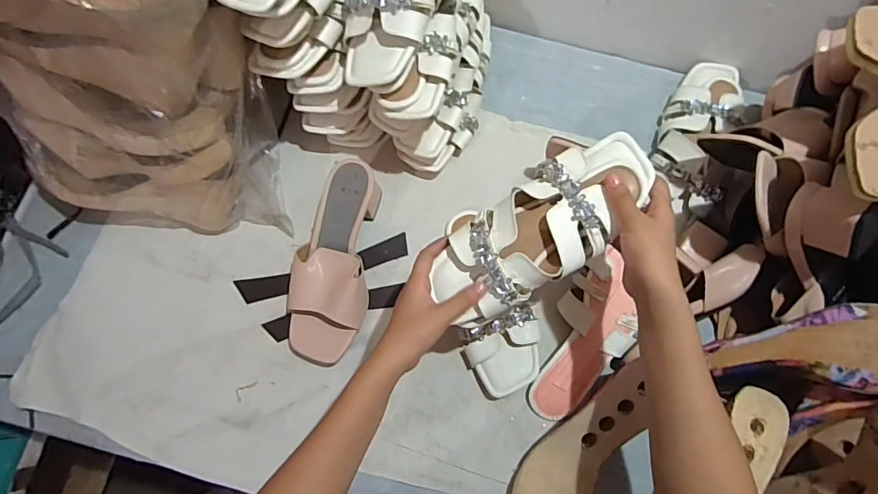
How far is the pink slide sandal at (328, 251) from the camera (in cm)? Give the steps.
Opposite edges: (343, 160), (320, 365)
Actual span ~ 25.1 cm
Span in the image = sqrt((343 - 320)**2 + (365 - 160)**2) = 206 px
Focal length ~ 470 px
Depth = focal length * actual span / span in the image = 470 * 25.1 / 206 = 57.3 cm
